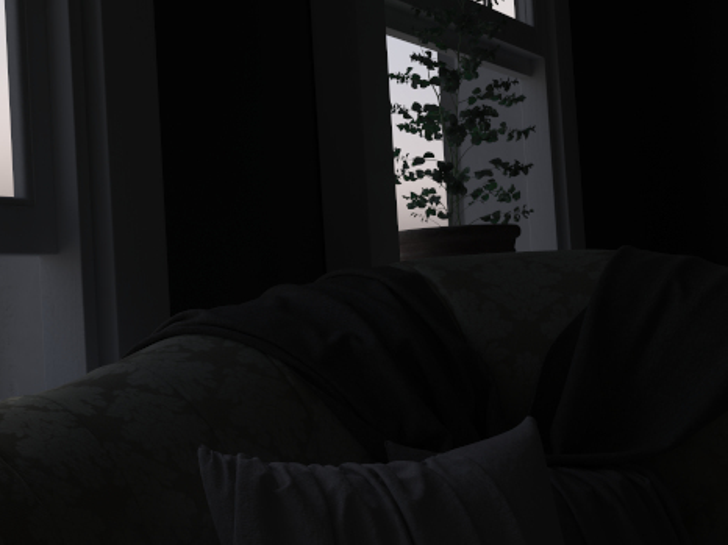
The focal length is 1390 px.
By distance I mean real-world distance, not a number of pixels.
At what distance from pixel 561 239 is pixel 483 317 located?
2775 millimetres

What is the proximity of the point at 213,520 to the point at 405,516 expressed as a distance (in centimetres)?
26

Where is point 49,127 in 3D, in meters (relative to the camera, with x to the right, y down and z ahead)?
(-0.59, -0.27, 2.54)

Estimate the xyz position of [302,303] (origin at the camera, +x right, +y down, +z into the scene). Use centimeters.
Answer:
(-10, 5, 227)

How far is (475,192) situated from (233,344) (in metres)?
2.03

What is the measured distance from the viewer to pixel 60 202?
254 cm

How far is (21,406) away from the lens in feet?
5.70

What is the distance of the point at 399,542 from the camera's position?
1.69 meters

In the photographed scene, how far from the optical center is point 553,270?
8.06ft

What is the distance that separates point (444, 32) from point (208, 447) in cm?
241

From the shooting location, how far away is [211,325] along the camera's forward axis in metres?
2.14

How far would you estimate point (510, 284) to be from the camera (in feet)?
7.90

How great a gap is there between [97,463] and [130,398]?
0.60 feet

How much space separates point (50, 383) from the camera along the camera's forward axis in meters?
2.55

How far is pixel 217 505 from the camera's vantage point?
66.3 inches

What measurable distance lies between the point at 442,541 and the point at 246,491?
0.25 m

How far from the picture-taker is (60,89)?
254cm

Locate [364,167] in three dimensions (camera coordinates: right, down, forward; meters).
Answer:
(0.00, -0.27, 3.57)
